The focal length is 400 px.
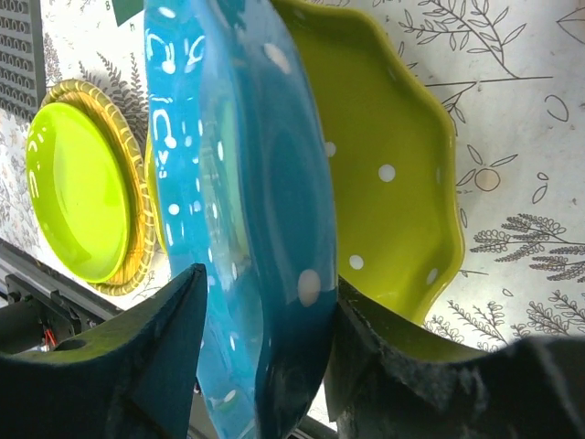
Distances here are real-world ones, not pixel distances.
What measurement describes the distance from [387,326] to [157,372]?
50mm

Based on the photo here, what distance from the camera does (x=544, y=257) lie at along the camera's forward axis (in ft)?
0.531

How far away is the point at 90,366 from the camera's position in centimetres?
5.2

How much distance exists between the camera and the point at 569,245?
15.7 centimetres

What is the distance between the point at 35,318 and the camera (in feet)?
1.529

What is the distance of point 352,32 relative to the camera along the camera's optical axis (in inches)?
6.42

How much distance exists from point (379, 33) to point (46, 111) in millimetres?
278

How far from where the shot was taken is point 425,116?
158mm

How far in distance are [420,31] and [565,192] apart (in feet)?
0.275

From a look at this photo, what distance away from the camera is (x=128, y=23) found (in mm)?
266

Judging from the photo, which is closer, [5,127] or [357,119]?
[357,119]

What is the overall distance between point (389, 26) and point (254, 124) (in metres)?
0.111

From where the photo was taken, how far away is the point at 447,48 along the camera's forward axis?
16.3 cm

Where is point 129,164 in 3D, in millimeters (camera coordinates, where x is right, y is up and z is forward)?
(-118, 40, 277)

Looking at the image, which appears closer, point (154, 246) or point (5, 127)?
point (154, 246)

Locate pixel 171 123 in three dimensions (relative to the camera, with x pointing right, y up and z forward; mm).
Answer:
(-53, 42, 169)

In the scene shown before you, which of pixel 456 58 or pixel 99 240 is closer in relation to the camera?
pixel 456 58
